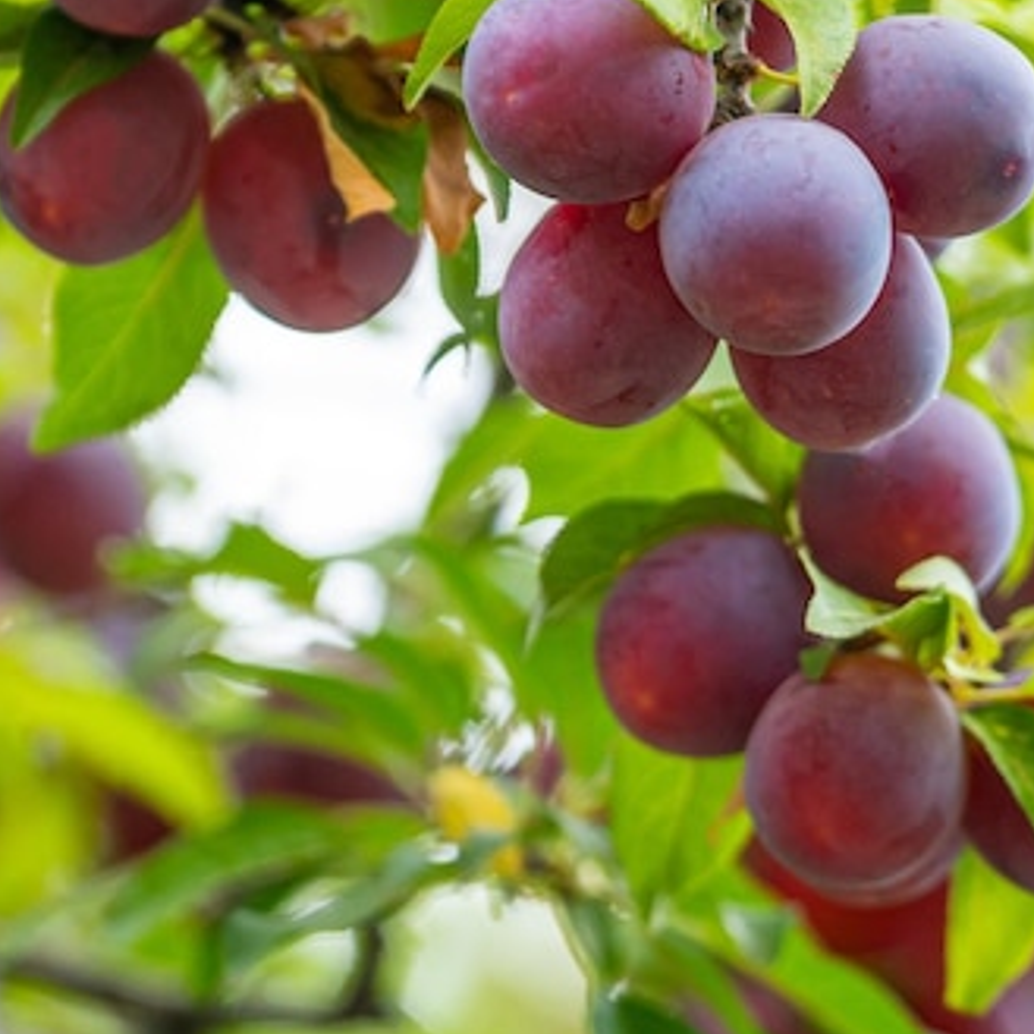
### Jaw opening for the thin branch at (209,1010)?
0.7cm.

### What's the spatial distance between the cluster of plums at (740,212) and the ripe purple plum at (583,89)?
2.9cm.

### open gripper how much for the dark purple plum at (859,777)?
3.5cm.

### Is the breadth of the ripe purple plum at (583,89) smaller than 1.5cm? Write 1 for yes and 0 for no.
0

